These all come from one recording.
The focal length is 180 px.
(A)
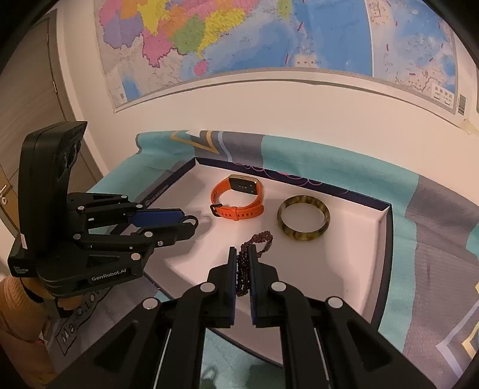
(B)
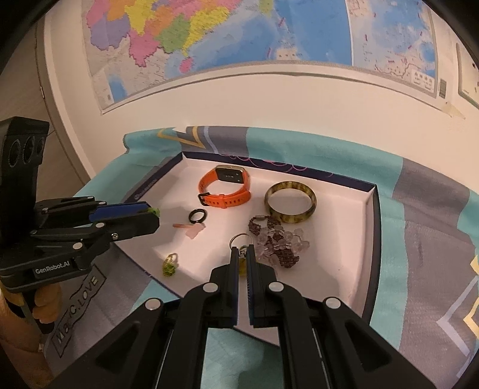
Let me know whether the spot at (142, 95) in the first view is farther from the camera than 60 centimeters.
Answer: No.
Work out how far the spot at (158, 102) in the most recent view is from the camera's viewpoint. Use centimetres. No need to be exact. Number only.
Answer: 35
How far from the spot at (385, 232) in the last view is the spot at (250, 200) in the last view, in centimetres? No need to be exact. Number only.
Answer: 17
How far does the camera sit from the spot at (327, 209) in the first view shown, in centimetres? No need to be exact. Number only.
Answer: 19
